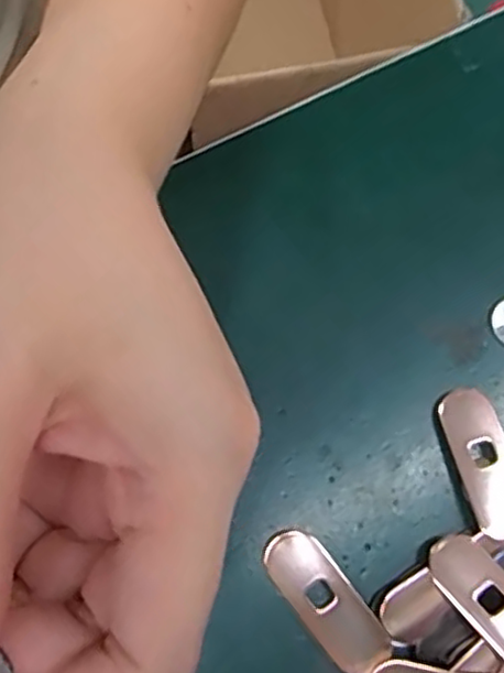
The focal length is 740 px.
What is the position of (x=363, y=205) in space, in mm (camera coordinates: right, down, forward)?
(40, -47, 272)

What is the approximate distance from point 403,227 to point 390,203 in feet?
0.034

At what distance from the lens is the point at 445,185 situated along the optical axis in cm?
27.6

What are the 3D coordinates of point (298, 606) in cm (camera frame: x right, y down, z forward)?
(1.5, 8.6, 23.2)

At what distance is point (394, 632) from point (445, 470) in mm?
55

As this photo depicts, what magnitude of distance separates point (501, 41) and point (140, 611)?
0.258m

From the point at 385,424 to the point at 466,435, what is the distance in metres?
0.026

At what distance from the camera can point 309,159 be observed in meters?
0.275

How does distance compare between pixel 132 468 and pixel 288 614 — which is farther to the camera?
pixel 288 614

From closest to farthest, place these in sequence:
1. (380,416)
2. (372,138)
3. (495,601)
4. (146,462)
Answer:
(146,462)
(495,601)
(380,416)
(372,138)

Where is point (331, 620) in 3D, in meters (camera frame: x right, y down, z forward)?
(0.025, 0.090, 0.231)

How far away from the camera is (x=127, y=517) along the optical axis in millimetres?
123

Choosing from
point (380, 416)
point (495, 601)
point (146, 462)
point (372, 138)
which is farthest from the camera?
point (372, 138)

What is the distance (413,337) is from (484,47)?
117 mm

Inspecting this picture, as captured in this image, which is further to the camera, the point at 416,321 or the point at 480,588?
the point at 416,321

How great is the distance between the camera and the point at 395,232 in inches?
10.63

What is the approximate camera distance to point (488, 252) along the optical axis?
0.885ft

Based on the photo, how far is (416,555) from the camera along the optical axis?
24.2cm

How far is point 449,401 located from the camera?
0.254m

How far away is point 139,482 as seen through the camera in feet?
0.396

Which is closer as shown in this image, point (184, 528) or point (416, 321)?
point (184, 528)

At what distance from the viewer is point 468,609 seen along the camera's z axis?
23.0cm
